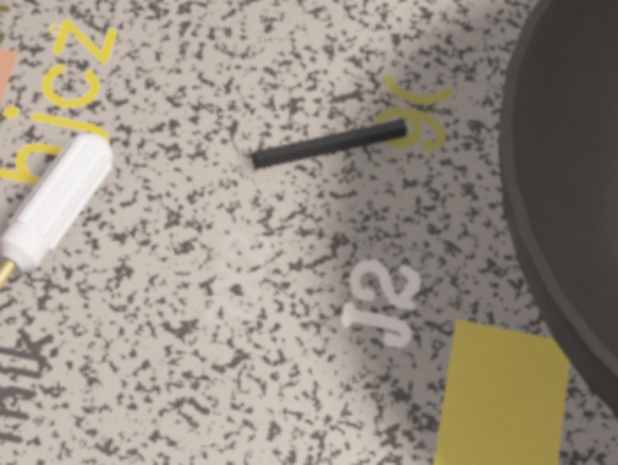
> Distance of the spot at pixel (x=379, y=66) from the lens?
51.2 cm.
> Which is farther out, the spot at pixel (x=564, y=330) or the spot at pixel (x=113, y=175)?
The spot at pixel (x=113, y=175).
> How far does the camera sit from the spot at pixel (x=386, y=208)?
48.3 cm.
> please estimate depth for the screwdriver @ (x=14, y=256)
45.0 cm.
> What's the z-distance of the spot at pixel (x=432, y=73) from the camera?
51.2 cm.
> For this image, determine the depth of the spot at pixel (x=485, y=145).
49.9 cm.
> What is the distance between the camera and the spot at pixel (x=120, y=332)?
45.3 cm.
